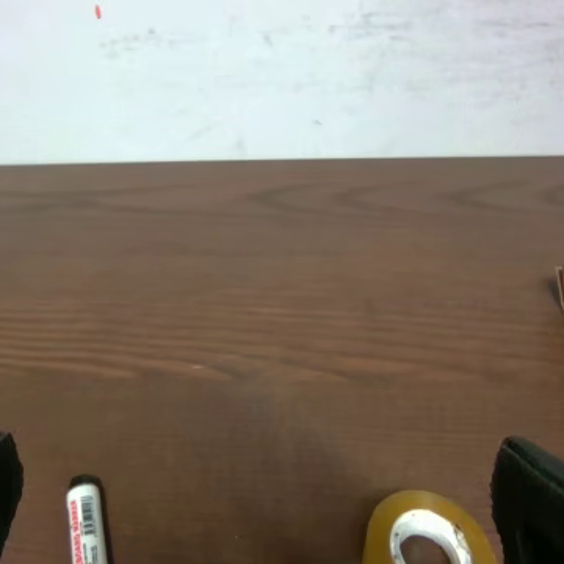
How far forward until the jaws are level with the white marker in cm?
11.0 cm.
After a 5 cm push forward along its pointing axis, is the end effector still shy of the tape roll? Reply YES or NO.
YES.
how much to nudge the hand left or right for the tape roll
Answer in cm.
Right 7.6 cm.
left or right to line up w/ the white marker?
Left.
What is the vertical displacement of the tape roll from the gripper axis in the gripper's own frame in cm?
Down 12.5 cm.
